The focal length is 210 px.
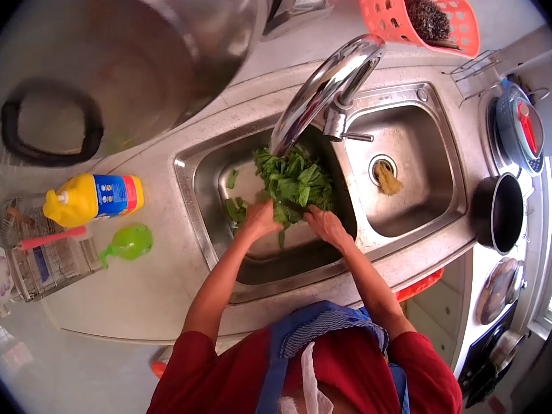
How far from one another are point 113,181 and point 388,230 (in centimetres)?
78.7

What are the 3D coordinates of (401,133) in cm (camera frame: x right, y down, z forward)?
(43.0, -25.1, 60.1)

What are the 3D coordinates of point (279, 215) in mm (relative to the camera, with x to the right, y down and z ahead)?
(8, 21, 504)

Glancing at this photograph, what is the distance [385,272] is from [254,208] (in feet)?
1.177

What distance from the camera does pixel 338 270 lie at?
1.566 ft

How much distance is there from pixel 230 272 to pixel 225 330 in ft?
0.763

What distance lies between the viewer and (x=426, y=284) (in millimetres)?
574

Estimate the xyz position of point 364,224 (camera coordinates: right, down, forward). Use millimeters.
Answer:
(217, 43, 491)

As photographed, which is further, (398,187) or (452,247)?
(398,187)

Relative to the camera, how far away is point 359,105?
454mm

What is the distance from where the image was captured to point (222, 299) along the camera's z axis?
0.373 metres

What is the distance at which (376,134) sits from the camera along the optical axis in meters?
0.623

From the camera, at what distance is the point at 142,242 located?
44.4cm

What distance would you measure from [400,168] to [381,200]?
5.25 inches

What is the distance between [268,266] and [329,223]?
0.227 metres

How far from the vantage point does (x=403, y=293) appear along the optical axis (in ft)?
1.943

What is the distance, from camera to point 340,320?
0.821 feet

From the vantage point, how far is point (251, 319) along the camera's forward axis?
1.585 feet

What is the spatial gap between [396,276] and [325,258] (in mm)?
205
